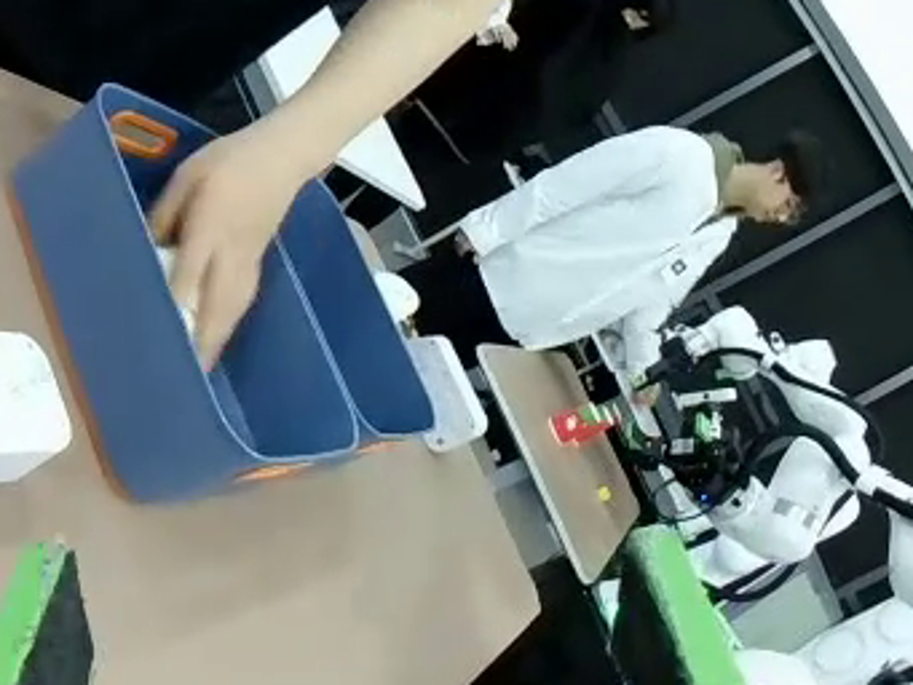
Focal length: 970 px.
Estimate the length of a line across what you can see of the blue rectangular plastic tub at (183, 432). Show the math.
Physical size ≈ 25.8 cm
Opposite edges: (85, 107), (250, 479)
Apparent size = sqrt((250 - 85)^2 + (479 - 107)^2) = 407 px
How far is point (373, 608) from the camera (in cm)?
80.6
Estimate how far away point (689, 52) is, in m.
4.161
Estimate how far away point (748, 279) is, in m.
4.182
